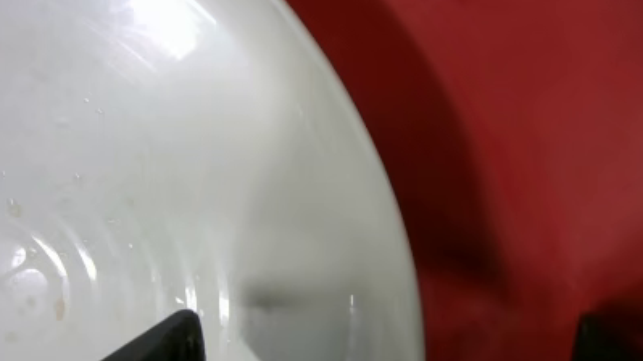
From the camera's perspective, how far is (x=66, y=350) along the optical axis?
12.3 cm

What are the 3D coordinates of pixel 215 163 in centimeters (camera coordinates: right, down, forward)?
(-1.9, -0.3, 10.1)

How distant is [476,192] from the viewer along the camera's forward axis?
0.313 feet

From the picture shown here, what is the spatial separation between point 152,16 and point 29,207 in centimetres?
4.9

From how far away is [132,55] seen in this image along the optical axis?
0.098 meters

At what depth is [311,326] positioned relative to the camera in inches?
4.17

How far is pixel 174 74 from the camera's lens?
9.8 cm

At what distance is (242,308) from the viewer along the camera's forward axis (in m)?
0.108

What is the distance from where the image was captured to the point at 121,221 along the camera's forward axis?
0.362 feet

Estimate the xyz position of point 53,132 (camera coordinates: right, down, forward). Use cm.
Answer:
(-5.1, -1.0, 10.8)

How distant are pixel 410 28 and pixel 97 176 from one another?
0.067 m

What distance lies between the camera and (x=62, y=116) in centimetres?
10.6

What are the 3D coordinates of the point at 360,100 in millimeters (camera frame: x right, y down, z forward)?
(7, -15, 95)

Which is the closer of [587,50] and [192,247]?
[587,50]

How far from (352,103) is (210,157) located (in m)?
0.029

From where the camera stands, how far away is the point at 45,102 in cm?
10.6

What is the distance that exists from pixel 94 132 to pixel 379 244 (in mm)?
59

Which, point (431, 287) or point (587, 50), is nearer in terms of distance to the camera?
point (587, 50)

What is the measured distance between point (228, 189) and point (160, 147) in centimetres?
1.5

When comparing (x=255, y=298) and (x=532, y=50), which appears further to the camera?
(x=255, y=298)
